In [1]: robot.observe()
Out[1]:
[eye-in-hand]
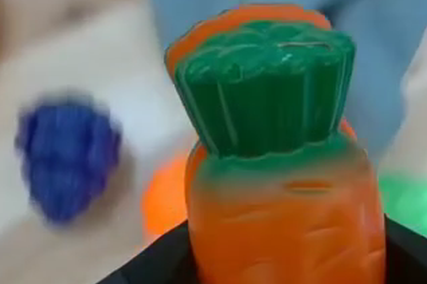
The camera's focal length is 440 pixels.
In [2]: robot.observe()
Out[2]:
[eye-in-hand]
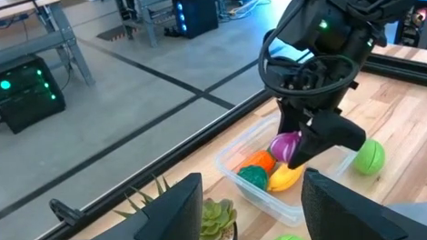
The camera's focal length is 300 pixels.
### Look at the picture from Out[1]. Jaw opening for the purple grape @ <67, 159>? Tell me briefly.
Roughly 49 mm.

